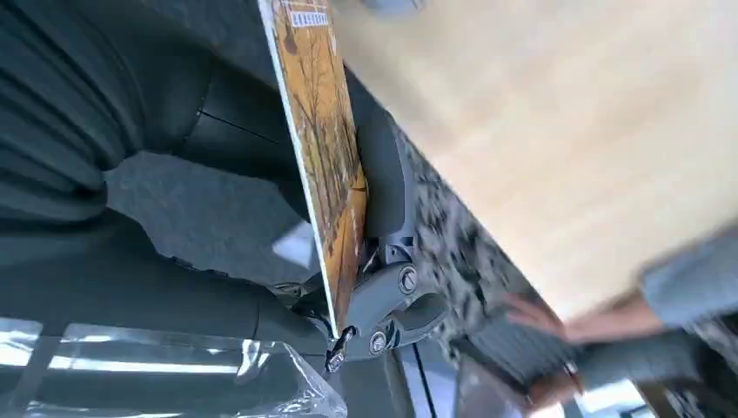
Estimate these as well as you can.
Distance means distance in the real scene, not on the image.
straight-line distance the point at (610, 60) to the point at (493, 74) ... 0.073 m
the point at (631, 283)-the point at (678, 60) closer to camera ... The point at (678, 60)
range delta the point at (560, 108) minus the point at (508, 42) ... 0.037 m
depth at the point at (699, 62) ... 0.228 m
